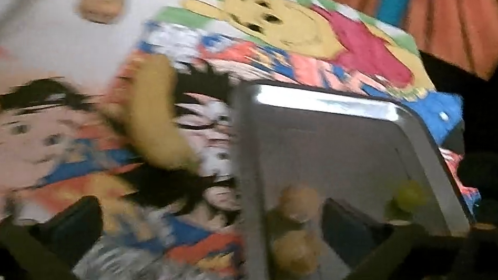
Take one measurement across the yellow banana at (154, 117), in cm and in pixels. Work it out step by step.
True size ≈ 3.4 cm
Opposite edges: (127, 124), (174, 112)
Apparent size = √((174 − 127)² + (124 − 112)²) = 49 px
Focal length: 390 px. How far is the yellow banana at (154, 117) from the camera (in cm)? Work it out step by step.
Depth = focal length × true size ÷ apparent size = 390 × 3.4 ÷ 49 = 27.1 cm
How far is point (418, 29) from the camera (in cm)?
79.1
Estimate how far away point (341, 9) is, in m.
0.592
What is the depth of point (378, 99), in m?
0.378
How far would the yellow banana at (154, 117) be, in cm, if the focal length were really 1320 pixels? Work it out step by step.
Depth = focal length × true size ÷ apparent size = 1320 × 3.4 ÷ 49 = 91.6 cm
